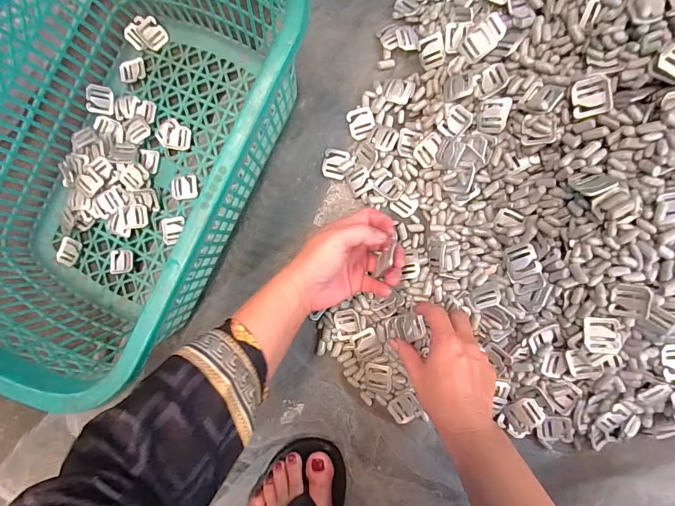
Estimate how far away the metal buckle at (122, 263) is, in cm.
48.5
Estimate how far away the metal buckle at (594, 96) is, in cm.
35.0
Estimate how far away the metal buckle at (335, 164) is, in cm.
45.7
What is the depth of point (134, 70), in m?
0.495
